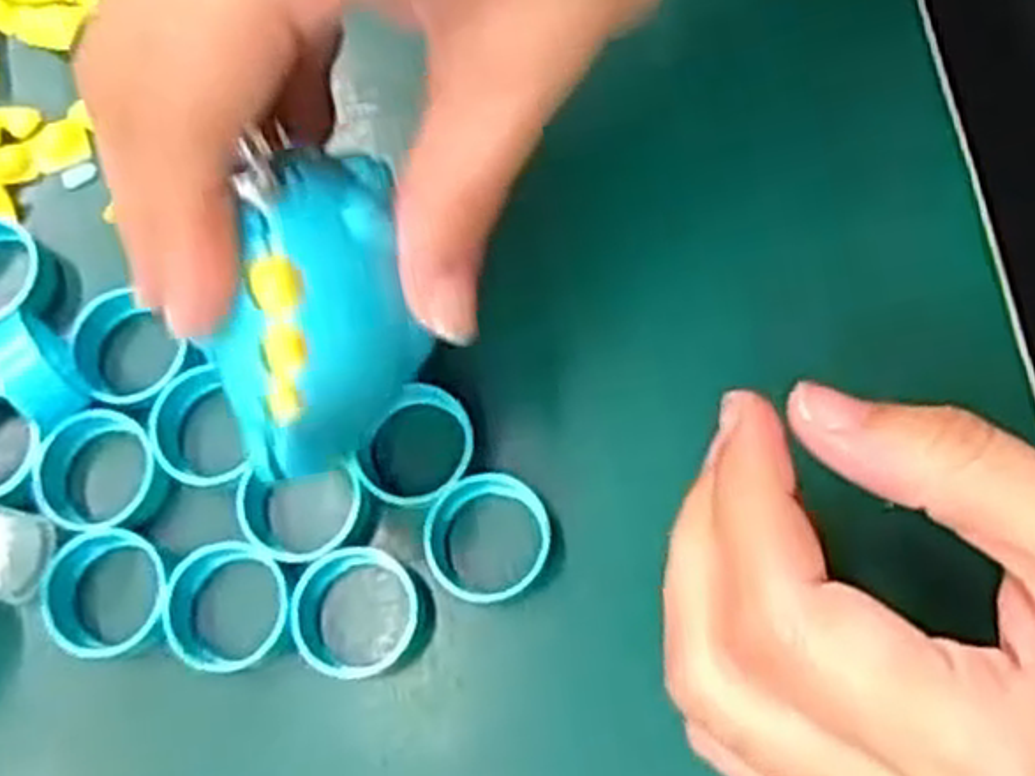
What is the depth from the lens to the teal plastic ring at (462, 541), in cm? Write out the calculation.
Opposite edges: (420, 539), (556, 539)
Actual size parallel to the image plane ≈ 2.8 cm
Size in the image = 556 − 420 = 136 px
Focal length ≈ 1290 px
Depth = focal length × actual size / size in the image = 1290 × 2.8 / 136 = 26.6 cm
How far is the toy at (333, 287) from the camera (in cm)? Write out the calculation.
Opposite edges: (310, 148), (310, 477)
Actual size parallel to the image plane ≈ 5.6 cm
Size in the image = 477 − 148 = 329 px
Depth = focal length × actual size / size in the image = 1290 × 5.6 / 329 = 22.0 cm
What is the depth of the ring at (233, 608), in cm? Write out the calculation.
Opposite edges: (227, 540), (227, 675)
Actual size parallel to the image plane ≈ 2.8 cm
Size in the image = 675 − 540 = 135 px
Depth = focal length × actual size / size in the image = 1290 × 2.8 / 135 = 26.8 cm
